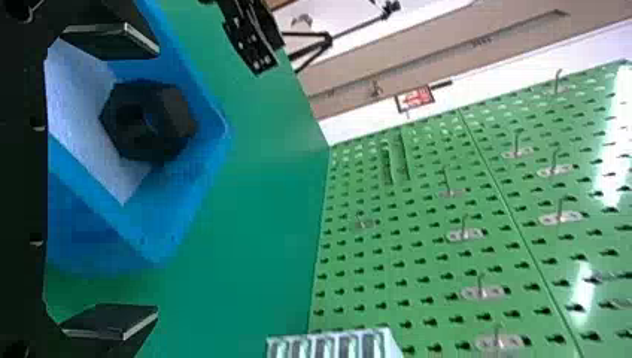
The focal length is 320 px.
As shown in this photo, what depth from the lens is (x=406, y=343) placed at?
629 mm

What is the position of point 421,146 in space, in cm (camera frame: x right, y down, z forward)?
(34.4, -11.7, 107.0)

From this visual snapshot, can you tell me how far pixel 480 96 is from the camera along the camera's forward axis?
4.341 ft

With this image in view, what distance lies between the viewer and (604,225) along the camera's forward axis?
64.5cm

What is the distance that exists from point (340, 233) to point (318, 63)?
1.861 metres

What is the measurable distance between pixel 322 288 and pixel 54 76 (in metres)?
0.667

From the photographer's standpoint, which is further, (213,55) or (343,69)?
(343,69)

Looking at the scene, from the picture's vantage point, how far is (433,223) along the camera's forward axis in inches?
32.23

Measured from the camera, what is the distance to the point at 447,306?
2.132 feet

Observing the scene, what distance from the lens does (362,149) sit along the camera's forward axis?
3.903ft

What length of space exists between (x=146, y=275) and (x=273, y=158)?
460 millimetres

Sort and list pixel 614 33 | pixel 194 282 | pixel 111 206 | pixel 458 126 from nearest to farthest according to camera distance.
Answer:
pixel 111 206, pixel 194 282, pixel 458 126, pixel 614 33

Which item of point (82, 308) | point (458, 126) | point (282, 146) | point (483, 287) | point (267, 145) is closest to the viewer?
point (82, 308)

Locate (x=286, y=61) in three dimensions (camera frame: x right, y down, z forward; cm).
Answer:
(-10.7, -42.1, 112.6)

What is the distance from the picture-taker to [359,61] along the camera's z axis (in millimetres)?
2158

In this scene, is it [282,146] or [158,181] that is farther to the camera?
[282,146]

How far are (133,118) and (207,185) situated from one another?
0.120 meters

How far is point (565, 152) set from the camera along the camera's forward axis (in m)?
0.815

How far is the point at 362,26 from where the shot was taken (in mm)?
1305

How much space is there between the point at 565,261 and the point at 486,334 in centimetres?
21.9

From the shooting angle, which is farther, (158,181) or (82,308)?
(158,181)

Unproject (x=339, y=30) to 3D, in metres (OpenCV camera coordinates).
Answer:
(0.178, -1.252, 2.652)

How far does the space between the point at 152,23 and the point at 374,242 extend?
0.681 meters
